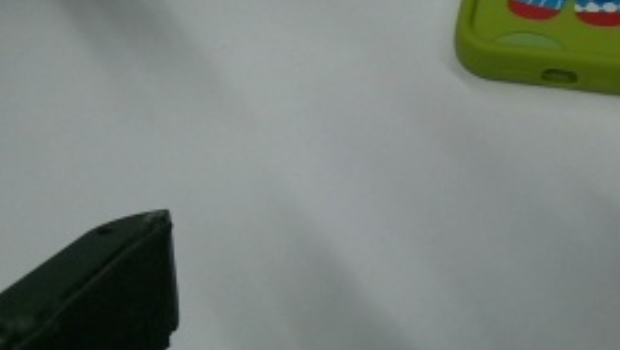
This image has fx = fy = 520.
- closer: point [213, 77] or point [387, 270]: point [387, 270]
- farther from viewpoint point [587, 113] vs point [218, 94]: point [218, 94]
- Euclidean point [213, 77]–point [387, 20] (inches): 3
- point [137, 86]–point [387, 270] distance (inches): 5
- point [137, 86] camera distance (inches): 8
